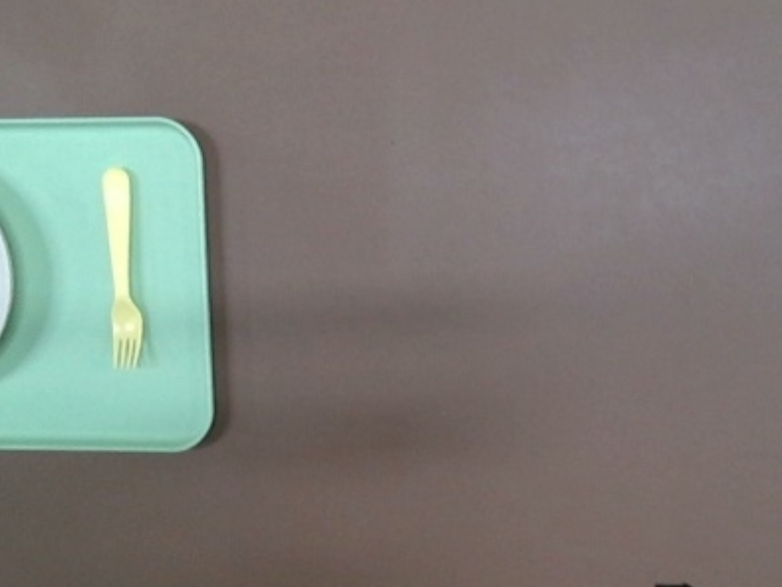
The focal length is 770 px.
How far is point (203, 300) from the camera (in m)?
0.608
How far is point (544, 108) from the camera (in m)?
0.579
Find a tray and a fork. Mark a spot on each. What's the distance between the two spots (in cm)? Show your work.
Tray: at (48, 393), depth ≈ 62.5 cm
Fork: at (128, 320), depth ≈ 61.0 cm
Gap across the image ≈ 9.4 cm
Depth gap = 62.5 - 61.0 = 1.5 cm
Distance = sqrt(gap across the image^2 + depth gap^2) = sqrt(9.4^2 + 1.5^2) = 9.5 cm
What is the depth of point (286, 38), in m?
0.583
